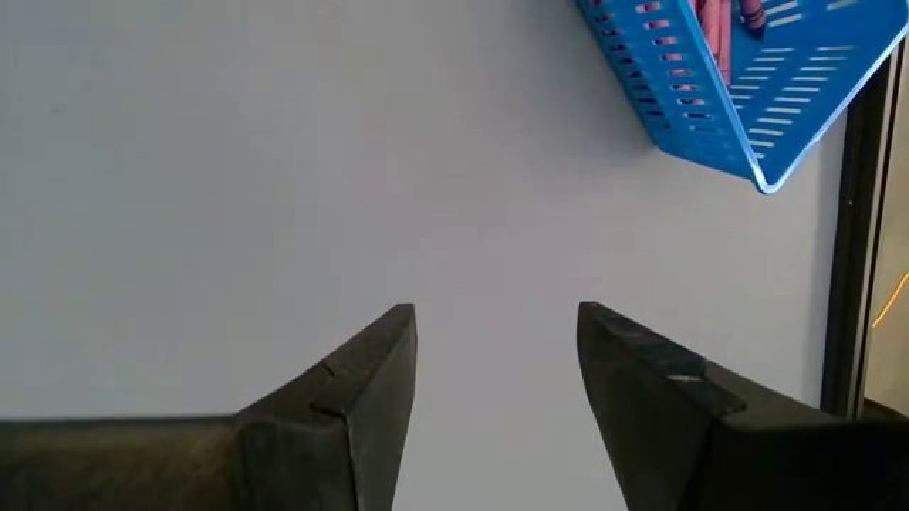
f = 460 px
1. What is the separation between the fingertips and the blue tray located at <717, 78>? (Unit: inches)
approximately 4.9 in
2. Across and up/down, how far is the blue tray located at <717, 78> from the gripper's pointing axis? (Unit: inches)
right: 3.2 in, up: 2.2 in
